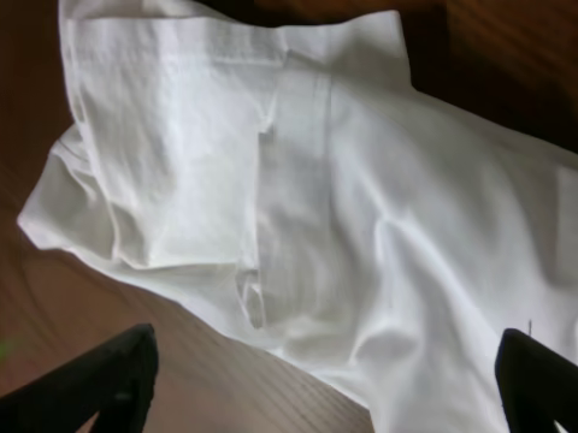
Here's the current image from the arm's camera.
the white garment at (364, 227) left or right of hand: Right
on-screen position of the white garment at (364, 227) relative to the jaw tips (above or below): Above
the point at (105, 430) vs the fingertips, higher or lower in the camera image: Lower
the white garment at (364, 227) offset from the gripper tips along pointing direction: 0.085 m
